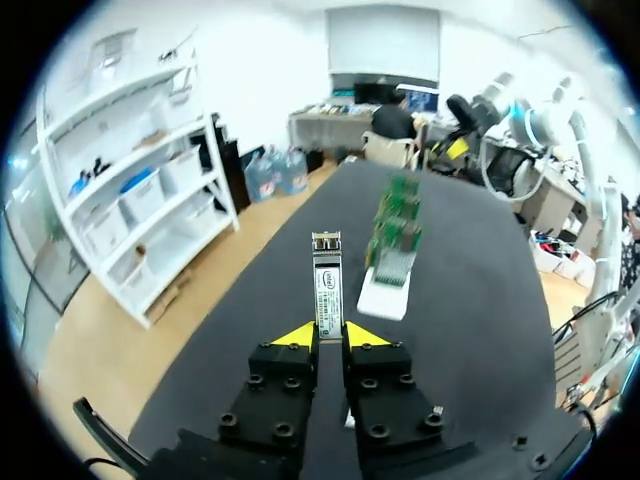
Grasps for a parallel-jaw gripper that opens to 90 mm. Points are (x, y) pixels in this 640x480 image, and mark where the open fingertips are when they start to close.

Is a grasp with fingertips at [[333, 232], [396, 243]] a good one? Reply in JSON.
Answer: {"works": false, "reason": "finger_hits_object"}

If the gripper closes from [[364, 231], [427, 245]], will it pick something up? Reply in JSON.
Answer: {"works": true}

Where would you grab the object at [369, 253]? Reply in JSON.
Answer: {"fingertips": [[363, 240], [425, 244]]}

